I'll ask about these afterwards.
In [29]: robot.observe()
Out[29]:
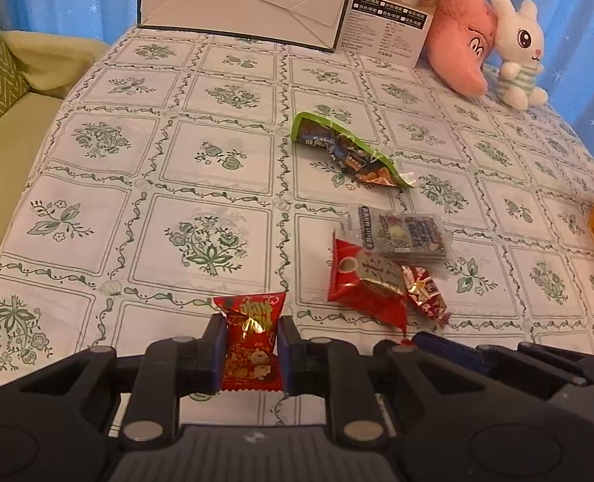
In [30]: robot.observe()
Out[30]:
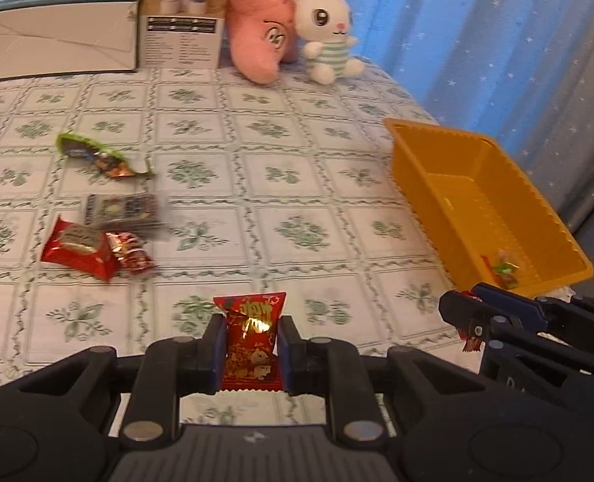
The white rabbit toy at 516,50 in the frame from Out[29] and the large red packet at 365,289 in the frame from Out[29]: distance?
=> 50 cm
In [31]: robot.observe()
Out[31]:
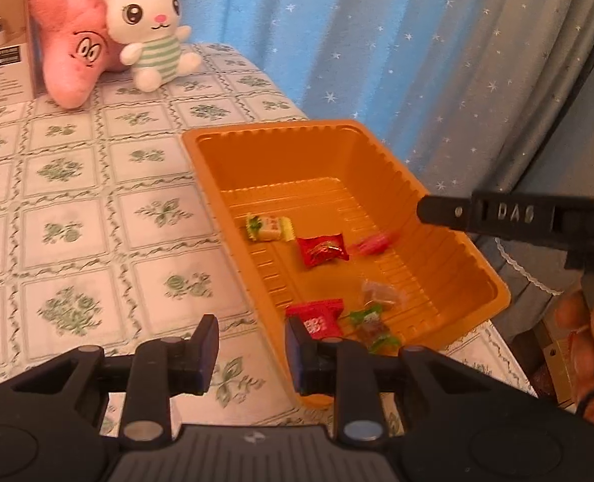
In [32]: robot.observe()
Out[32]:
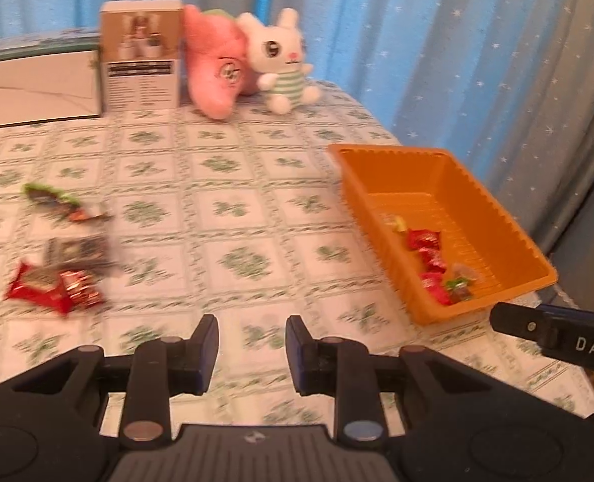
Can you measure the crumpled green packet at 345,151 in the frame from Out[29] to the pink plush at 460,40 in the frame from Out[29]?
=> It's about 35 cm.
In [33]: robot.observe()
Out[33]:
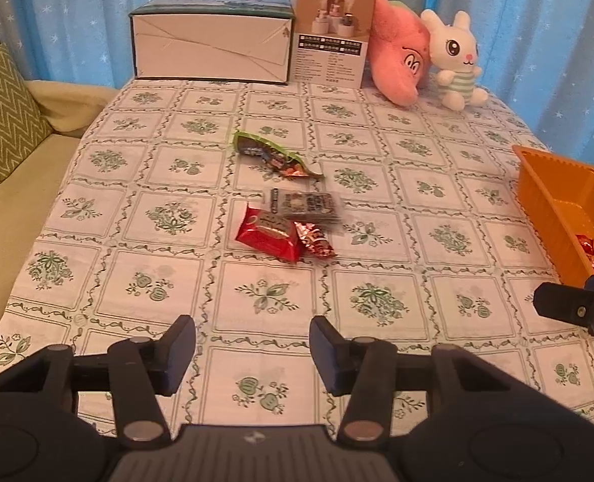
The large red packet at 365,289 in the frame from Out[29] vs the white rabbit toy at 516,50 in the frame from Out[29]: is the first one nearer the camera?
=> yes
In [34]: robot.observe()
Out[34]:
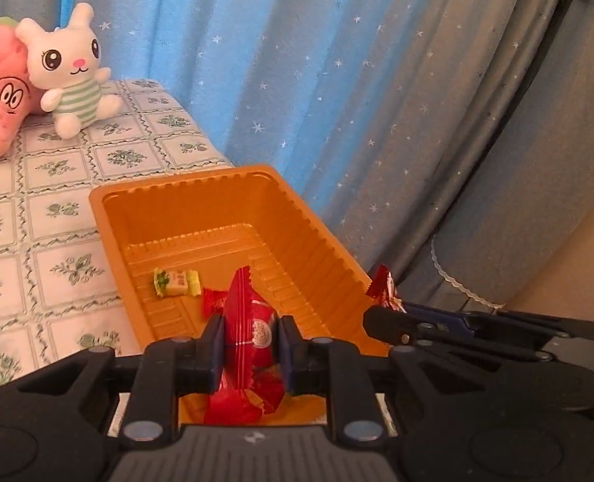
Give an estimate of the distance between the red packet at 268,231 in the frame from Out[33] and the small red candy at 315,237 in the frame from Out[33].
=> About 4 cm, straight-line.
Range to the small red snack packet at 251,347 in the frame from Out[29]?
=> The camera is 14 cm from the small red snack packet at 251,347 in the frame from Out[29].
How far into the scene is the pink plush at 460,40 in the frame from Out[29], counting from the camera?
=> Somewhere near 46 cm.
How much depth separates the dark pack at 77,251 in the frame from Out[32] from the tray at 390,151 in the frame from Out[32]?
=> Something like 18 cm.
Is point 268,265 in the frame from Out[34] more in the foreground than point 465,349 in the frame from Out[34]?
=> no
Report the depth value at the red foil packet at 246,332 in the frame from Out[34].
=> Around 14 cm.
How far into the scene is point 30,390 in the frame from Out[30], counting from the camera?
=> Approximately 6 cm.
